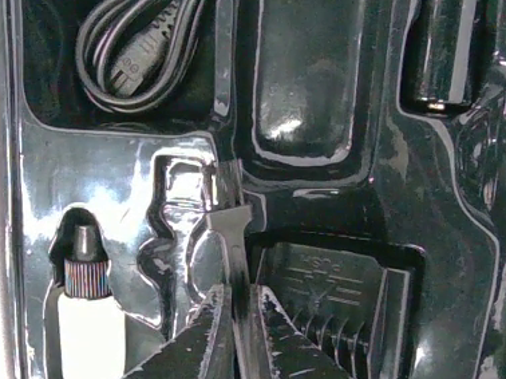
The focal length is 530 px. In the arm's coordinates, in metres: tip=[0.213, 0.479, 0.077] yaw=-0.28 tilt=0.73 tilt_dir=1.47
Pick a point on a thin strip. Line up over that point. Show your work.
Thin strip: at (229, 239)
Where the gripper would land: (243, 290)
Gap right in the picture ≈ -0.003 m
Gap up in the picture ≈ 0.016 m
Picture right, in the arm's axes = (cos(yaw), sin(yaw)) = (cos(-0.28), sin(-0.28)) = (0.961, -0.276)
Picture up, in the arm's axes = (-sin(yaw), cos(yaw)) = (0.276, 0.961)
Move = gap right × picture right + gap up × picture up = -0.003 × (0.961, -0.276) + 0.016 × (0.276, 0.961) = (0.002, 0.016) m
New position = tip + move = (0.213, 0.479) + (0.002, 0.016) = (0.215, 0.495) m
Distance to move = √(0.002² + 0.016²) = 0.016 m
Lined up before the move (within 0.02 m)? 0.016 < 0.02, so yes
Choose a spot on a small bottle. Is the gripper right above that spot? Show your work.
Small bottle: at (86, 306)
Where the gripper would land: (243, 290)
Gap right in the picture ≈ -0.051 m
Gap up in the picture ≈ -0.008 m
Picture right, in the arm's axes = (cos(yaw), sin(yaw)) = (cos(-0.28), sin(-0.28)) = (0.961, -0.276)
Picture up, in the arm's axes = (-sin(yaw), cos(yaw)) = (0.276, 0.961)
Move = gap right × picture right + gap up × picture up = -0.051 × (0.961, -0.276) + (-0.008) × (0.276, 0.961) = (-0.051, 0.006) m
New position = tip + move = (0.213, 0.479) + (-0.051, 0.006) = (0.162, 0.485) m
Distance to move = √((-0.051)² + 0.006²) = 0.051 m
Lined up (within 0.02 m)? 0.051 ≥ 0.02, so no
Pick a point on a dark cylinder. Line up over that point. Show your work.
Dark cylinder: at (449, 18)
Where the gripper would land: (243, 290)
Gap right in the picture ≈ 0.054 m
Gap up in the picture ≈ 0.074 m
Picture right, in the arm's axes = (cos(yaw), sin(yaw)) = (cos(-0.28), sin(-0.28)) = (0.961, -0.276)
Picture up, in the arm's axes = (-sin(yaw), cos(yaw)) = (0.276, 0.961)
Move = gap right × picture right + gap up × picture up = 0.054 × (0.961, -0.276) + 0.074 × (0.276, 0.961) = (0.072, 0.056) m
New position = tip + move = (0.213, 0.479) + (0.072, 0.056) = (0.285, 0.535) m
Distance to move = √(0.072² + 0.056²) = 0.091 m
Lined up before the move (within 0.02 m)? 0.091 ≥ 0.02, so no
